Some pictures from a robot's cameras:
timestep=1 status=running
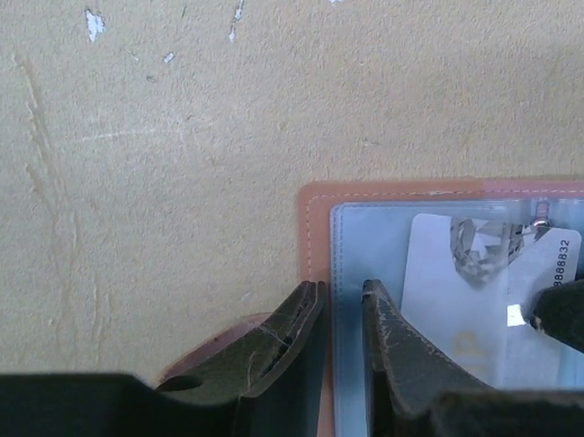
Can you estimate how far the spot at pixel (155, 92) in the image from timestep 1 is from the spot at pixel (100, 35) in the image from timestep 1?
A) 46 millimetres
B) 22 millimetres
B) 22 millimetres
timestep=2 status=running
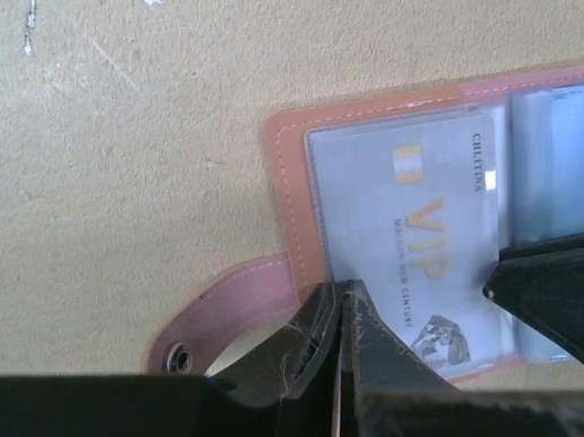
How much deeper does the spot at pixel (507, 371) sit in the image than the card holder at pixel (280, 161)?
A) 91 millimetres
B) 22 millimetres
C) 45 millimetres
B) 22 millimetres
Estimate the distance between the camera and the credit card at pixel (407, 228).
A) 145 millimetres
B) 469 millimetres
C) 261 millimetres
A) 145 millimetres
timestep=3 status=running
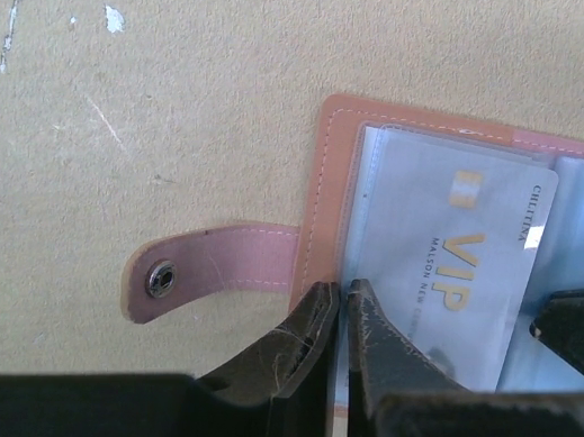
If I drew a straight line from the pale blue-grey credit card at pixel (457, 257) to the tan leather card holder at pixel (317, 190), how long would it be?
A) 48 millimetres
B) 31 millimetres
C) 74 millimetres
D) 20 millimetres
A) 48 millimetres
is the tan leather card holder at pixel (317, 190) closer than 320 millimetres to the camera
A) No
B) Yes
B) Yes
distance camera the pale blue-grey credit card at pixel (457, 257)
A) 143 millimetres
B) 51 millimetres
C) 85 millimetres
A) 143 millimetres
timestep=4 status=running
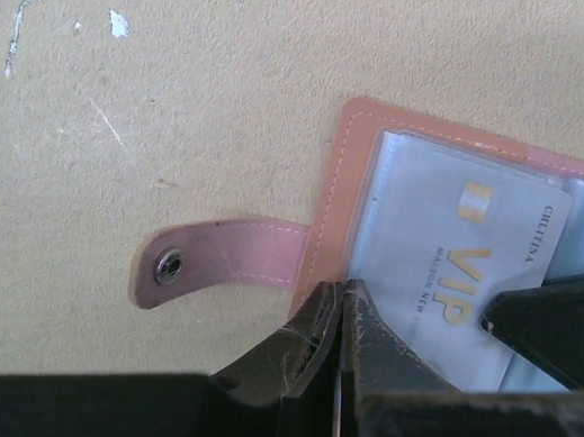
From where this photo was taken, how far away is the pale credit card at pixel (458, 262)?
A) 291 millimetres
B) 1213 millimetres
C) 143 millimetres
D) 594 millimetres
C) 143 millimetres
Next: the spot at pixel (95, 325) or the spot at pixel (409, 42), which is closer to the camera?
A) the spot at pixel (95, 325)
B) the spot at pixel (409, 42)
B) the spot at pixel (409, 42)
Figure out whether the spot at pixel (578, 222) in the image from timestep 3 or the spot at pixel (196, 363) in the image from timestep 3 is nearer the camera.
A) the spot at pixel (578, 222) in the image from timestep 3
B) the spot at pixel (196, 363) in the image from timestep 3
A) the spot at pixel (578, 222) in the image from timestep 3
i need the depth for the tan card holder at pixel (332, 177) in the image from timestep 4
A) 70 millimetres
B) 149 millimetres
B) 149 millimetres
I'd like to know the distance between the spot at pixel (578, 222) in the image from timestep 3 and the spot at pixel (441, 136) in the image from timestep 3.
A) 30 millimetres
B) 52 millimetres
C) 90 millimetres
B) 52 millimetres
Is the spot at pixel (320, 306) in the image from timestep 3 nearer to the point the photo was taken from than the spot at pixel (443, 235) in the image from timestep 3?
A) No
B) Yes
B) Yes
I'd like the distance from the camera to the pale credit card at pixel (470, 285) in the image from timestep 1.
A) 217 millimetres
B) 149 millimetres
B) 149 millimetres
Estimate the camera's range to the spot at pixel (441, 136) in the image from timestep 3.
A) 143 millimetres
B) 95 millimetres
A) 143 millimetres
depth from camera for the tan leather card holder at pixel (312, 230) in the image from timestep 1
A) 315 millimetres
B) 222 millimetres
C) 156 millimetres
C) 156 millimetres
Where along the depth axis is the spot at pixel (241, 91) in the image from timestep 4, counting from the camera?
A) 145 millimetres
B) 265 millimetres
A) 145 millimetres
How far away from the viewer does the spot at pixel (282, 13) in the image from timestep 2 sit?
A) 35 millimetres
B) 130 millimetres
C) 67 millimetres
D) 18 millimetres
B) 130 millimetres
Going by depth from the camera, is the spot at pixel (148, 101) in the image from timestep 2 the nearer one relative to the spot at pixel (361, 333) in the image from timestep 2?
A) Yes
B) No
B) No
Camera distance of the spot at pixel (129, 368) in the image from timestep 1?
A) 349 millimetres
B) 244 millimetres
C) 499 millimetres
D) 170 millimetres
D) 170 millimetres
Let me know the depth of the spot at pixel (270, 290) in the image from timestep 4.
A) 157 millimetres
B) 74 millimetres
A) 157 millimetres
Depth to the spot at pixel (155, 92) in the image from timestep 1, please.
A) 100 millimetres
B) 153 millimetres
B) 153 millimetres
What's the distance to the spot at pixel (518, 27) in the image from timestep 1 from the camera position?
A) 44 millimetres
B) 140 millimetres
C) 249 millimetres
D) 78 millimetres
B) 140 millimetres
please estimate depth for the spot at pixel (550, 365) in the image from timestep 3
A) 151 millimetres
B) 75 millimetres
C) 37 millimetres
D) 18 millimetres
A) 151 millimetres
